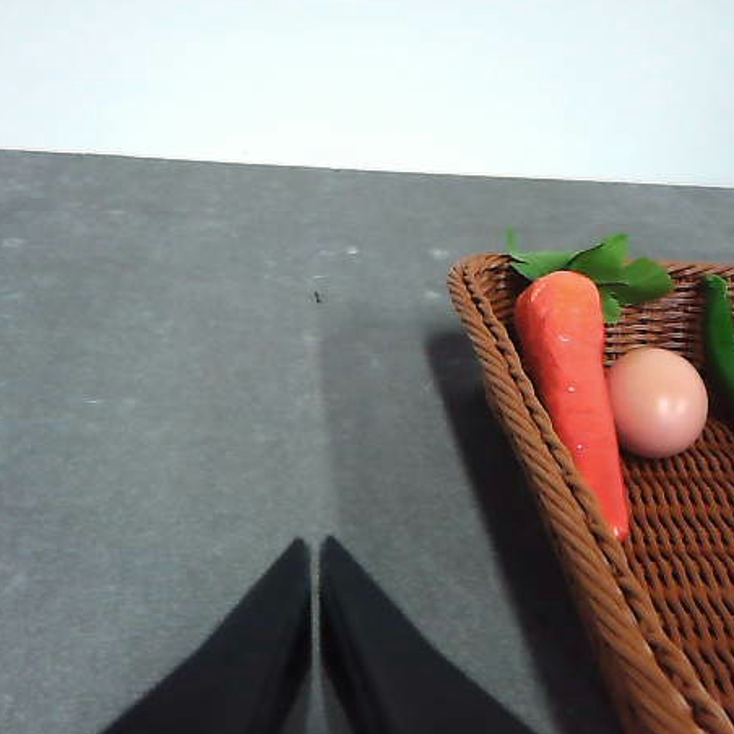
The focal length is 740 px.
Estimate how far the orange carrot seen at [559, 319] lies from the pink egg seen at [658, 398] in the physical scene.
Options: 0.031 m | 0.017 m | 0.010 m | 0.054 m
0.054 m

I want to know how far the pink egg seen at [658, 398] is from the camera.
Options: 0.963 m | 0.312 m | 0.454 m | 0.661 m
0.312 m

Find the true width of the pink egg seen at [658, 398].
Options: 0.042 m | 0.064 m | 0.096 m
0.042 m

